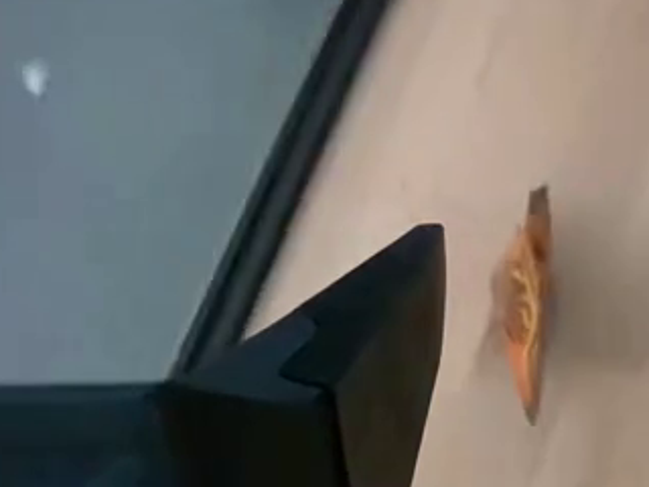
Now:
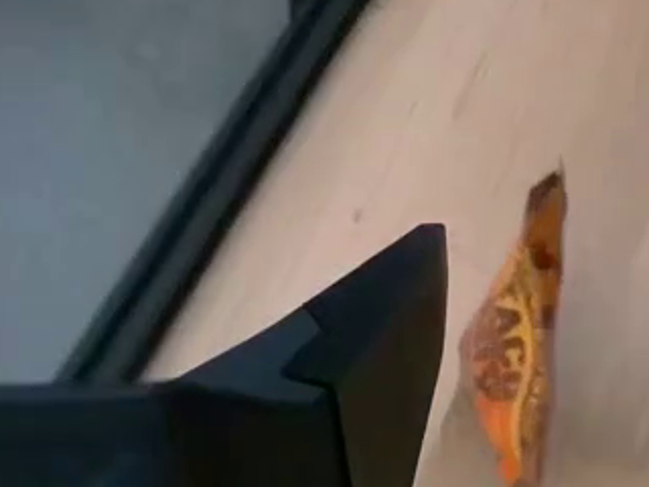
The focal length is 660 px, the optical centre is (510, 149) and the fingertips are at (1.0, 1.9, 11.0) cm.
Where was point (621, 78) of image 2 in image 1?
[621, 46]
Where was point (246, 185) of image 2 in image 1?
[310, 162]
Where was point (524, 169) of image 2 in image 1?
[536, 135]
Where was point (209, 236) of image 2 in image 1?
[286, 205]
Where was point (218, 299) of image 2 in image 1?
[294, 264]
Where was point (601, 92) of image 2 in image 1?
[603, 60]
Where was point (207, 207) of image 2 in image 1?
[282, 180]
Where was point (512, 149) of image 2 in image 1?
[526, 117]
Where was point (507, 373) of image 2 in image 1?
[520, 325]
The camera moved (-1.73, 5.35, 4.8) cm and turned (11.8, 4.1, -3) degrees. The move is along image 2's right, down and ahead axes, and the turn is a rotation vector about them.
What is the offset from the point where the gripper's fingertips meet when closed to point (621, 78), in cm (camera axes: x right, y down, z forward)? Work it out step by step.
In image 1: (621, 46)
Lens distortion: small
Without the rotation = (621, 46) rotated by (-11.8, -4.1, 3) degrees = (574, 188)
Shift in y = 188 − 78 = 110 px
Pixels from centre = 188 − 149 = 39 px
Depth = (focal length × move down − pixels from centre × move ahead) ÷ shift = (660 × 5.35 − 39 × 4.8) ÷ 110 = (3531 − 187.2) ÷ 110 = 3343.8 ÷ 110 = 30.4 cm
Right of the camera = (x − centre x) × depth ÷ focal length = (621 − 510) × 30.4 ÷ 660 = 5.1 cm
Down from the camera = (y − centre y) × depth ÷ focal length = (78 − 149) × 30.4 ÷ 660 = -3.3 cm
Offset = (right, down, depth) − fingertips = (5.1, -3.3, 30.4) − (1.0, 1.9, 11.0) = (4.1, -5.2, 19.4) cm
Would closing now pinch that exact spot? no
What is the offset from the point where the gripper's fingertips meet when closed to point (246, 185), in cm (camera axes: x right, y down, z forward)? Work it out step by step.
In image 1: (310, 162)
Lens distortion: small
Without the rotation = (310, 162) rotated by (-11.8, -4.1, 3) degrees = (247, 290)
Shift in y = 290 − 185 = 105 px
Pixels from centre = 290 − 149 = 141 px
Depth = (focal length × move down − pixels from centre × move ahead) ÷ shift = (660 × 5.35 − 141 × 4.8) ÷ 105 = (3531 − 676.8) ÷ 105 = 2854.2 ÷ 105 = 27.2 cm
Right of the camera = (x − centre x) × depth ÷ focal length = (246 − 510) × 27.2 ÷ 660 = -10.9 cm
Down from the camera = (y − centre y) × depth ÷ focal length = (185 − 149) × 27.2 ÷ 660 = 1.5 cm
Offset = (right, down, depth) − fingertips = (-10.9, 1.5, 27.2) − (1.0, 1.9, 11.0) = (-11.9, -0.4, 16.2) cm
Would closing now pinch that exact spot? no
